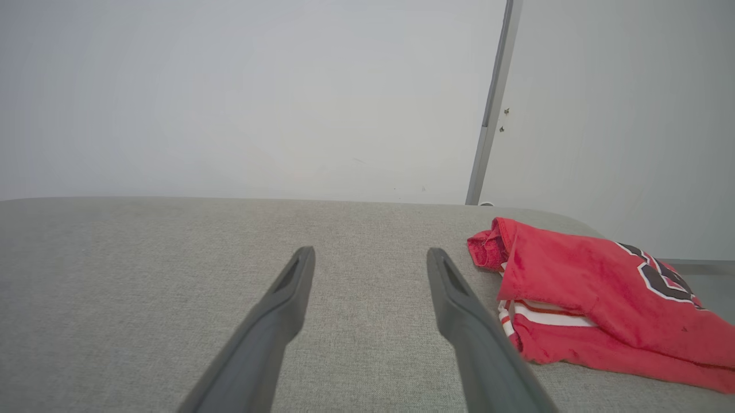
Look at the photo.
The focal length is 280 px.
Prompt: The spot at (591, 20) is how far from the camera? Tell me briefly.
Response: From the viewpoint of this photo, the spot at (591, 20) is 50.4 centimetres away.

Prompt: Where along the depth axis is the spot at (197, 305), counting from the camera? Tell me briefly.
Response: The distance from the camera to the spot at (197, 305) is 24.1 centimetres.

Prompt: Estimate the camera's range to the red garment at pixel (580, 287). Tell me briefly.
Response: Measured from the camera, the red garment at pixel (580, 287) is 23.1 centimetres away.

Prompt: Guess how far the spot at (246, 137) is from the lens. Tell me briefly.
Response: Along the camera's viewing axis, the spot at (246, 137) is 56.7 centimetres out.

Prompt: How much distance separates the camera from the spot at (560, 375)? Tell me briefly.
Response: The range from the camera to the spot at (560, 375) is 20.5 centimetres.

Prompt: Let me know whether the spot at (227, 171) is farther from the camera than 30 centimetres. Reply YES or NO.
Response: YES

